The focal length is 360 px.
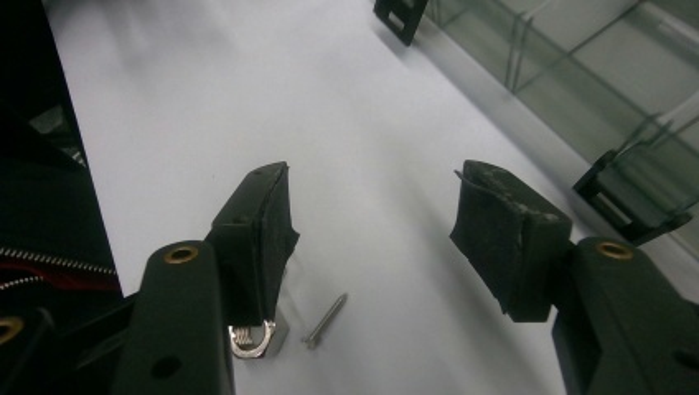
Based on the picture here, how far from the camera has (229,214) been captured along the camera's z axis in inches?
3.04

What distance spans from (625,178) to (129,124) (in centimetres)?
23.9

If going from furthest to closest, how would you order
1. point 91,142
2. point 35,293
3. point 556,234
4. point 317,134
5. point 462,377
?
point 91,142
point 35,293
point 317,134
point 462,377
point 556,234

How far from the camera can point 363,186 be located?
0.153m

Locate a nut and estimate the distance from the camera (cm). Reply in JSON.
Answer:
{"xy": [256, 339], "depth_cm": 13.4}

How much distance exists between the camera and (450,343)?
125 millimetres

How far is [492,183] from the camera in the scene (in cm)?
8.8

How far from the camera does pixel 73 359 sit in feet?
0.208

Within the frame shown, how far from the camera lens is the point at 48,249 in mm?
189

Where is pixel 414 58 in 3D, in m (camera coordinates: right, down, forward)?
(0.030, -0.065, 0.166)

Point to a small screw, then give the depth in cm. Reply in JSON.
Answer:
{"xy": [325, 320], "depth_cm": 13.9}

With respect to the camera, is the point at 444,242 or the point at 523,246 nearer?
the point at 523,246

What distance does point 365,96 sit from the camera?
0.550ft

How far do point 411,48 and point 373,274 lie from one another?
4.17 inches

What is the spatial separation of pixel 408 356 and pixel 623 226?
8.4 cm

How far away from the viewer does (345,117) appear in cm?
16.7

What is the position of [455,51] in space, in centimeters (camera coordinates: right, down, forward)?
(4.8, -6.5, 16.1)

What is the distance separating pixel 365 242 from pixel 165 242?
3.99 inches

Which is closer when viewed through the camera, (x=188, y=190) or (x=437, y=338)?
(x=437, y=338)
